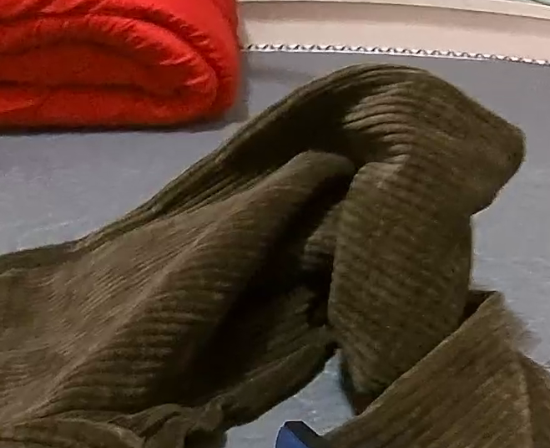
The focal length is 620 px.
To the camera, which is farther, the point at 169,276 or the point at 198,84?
the point at 198,84

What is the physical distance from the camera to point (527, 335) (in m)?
0.42

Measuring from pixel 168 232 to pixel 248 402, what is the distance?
12.2cm

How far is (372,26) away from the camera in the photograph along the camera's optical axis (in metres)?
1.25

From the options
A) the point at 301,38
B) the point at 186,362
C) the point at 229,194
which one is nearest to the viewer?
the point at 186,362

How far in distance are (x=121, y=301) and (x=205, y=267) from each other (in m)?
0.06

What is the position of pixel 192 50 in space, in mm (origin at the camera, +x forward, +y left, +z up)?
(777, 99, 223)

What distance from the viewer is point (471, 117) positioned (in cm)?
33.6

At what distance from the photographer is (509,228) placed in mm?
568

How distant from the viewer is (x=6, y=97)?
2.659ft

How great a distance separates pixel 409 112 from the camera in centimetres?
34.1

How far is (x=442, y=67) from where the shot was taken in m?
1.17

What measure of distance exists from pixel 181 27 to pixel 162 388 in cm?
57.7

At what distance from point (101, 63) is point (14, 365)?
530 mm

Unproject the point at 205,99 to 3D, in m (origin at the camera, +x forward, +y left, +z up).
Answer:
(0.811, 0.088, 0.165)

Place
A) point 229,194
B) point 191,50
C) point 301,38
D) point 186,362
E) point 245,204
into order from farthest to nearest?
point 301,38 → point 191,50 → point 229,194 → point 245,204 → point 186,362

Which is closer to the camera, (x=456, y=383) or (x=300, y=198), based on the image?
(x=456, y=383)

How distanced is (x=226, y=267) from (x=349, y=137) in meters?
0.11

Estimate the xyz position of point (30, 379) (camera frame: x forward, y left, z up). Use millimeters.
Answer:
(326, 137, -88)

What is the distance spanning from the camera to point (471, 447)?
0.26 m

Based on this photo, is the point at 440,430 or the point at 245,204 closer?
the point at 440,430

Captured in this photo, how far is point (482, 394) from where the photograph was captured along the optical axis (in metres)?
0.28

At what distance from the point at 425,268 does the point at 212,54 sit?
0.57 m
